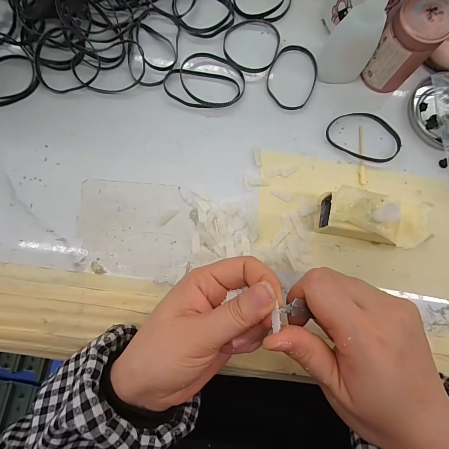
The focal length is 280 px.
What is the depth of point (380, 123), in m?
0.264
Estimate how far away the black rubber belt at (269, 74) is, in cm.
27.7
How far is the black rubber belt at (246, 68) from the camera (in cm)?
28.0
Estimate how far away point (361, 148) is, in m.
0.265
